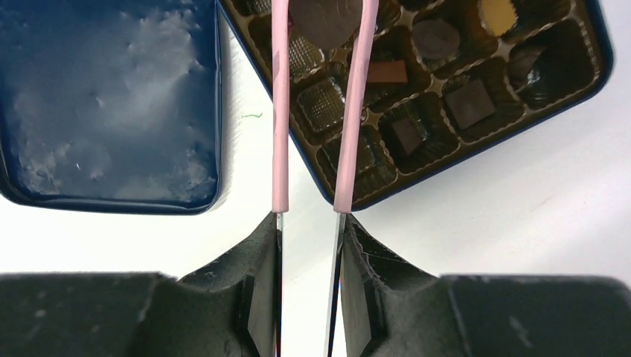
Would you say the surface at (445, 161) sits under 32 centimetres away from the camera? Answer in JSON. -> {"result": true}
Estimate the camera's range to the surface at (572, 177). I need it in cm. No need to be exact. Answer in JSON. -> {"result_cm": 25}
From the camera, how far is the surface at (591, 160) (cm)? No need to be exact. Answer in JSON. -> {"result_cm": 25}
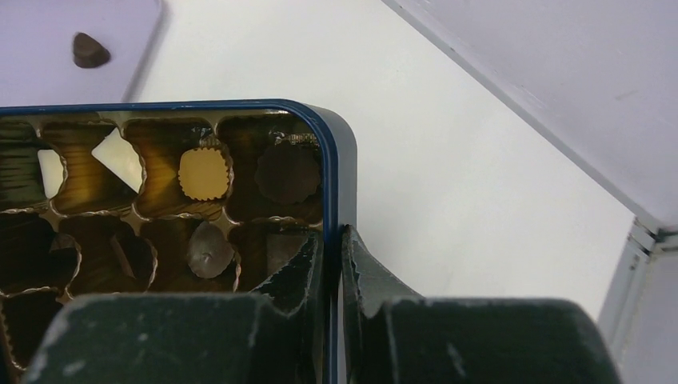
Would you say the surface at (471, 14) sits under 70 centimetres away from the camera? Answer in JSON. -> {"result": true}
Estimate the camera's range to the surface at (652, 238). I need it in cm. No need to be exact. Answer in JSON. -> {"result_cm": 47}
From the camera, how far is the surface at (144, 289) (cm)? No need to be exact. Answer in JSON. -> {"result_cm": 17}
